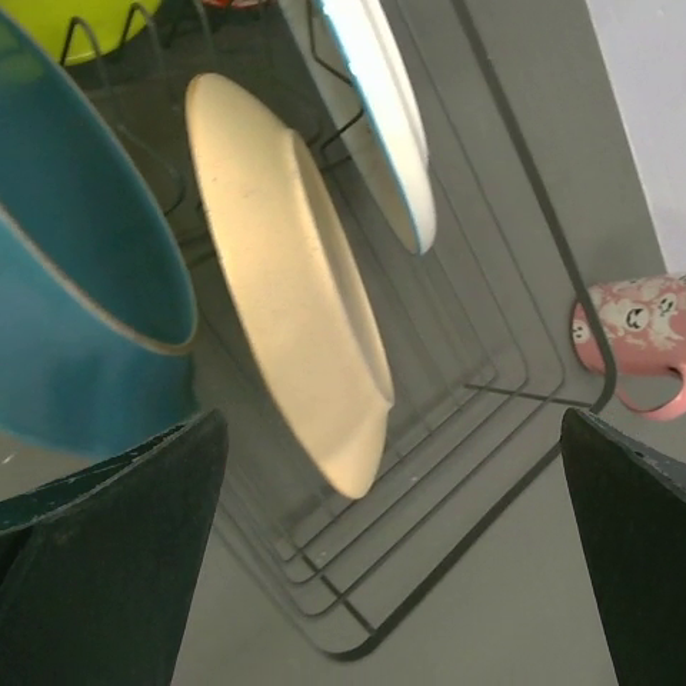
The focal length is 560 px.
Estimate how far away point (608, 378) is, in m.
0.369
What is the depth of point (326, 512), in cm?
37.3
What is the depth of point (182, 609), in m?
0.118
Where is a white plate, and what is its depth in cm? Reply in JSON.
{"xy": [380, 115], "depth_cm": 19.0}
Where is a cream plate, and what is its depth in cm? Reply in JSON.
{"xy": [286, 287], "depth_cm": 18.5}
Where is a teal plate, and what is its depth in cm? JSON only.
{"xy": [50, 273], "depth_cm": 14.2}
